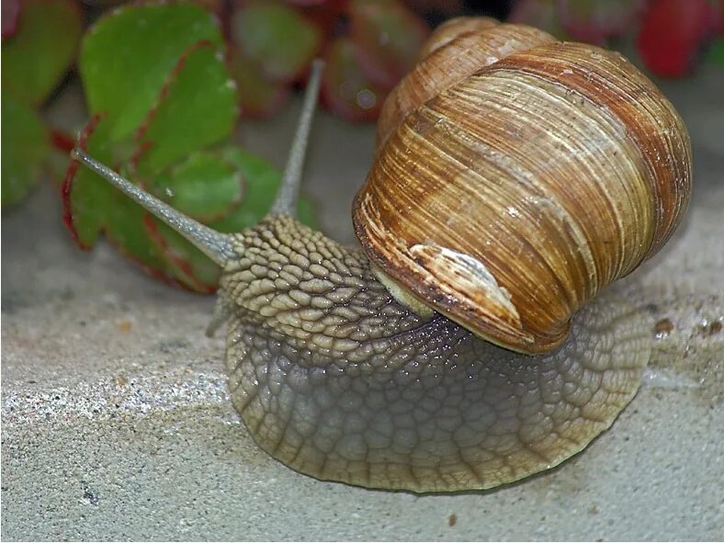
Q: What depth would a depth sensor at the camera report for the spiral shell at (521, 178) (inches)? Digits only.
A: 5.3
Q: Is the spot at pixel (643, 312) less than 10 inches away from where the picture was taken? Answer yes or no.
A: Yes.
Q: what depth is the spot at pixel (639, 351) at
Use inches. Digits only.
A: 6.1
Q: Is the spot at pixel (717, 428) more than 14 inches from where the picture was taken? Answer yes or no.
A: No.
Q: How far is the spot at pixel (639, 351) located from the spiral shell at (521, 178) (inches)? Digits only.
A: 1.2
